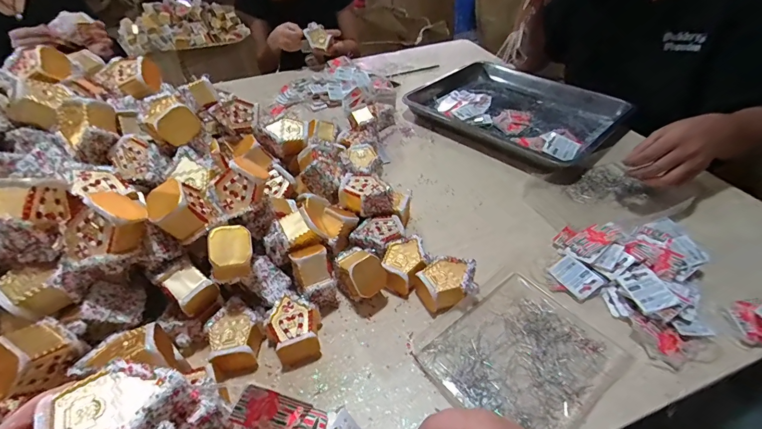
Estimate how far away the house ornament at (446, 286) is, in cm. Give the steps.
Edge pixels: (417, 296), (475, 262)
Physical span: about 9.3 cm
Apparent span = sqrt((475 - 417)^2 + (296 - 262)^2) = 67 px
Focal length: about 360 px
Depth = focal length * physical span / apparent span = 360 * 9.3 / 67 = 50.0 cm
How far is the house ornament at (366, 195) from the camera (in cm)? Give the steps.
Edge pixels: (338, 195), (393, 195)
Physical span: about 8.7 cm
Apparent span = 393 - 338 = 55 px
Depth = focal length * physical span / apparent span = 360 * 8.7 / 55 = 56.9 cm
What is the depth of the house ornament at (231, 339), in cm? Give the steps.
Edge pixels: (234, 297), (234, 377)
Physical span: about 9.9 cm
Apparent span = 377 - 297 = 80 px
Depth = focal length * physical span / apparent span = 360 * 9.9 / 80 = 44.5 cm
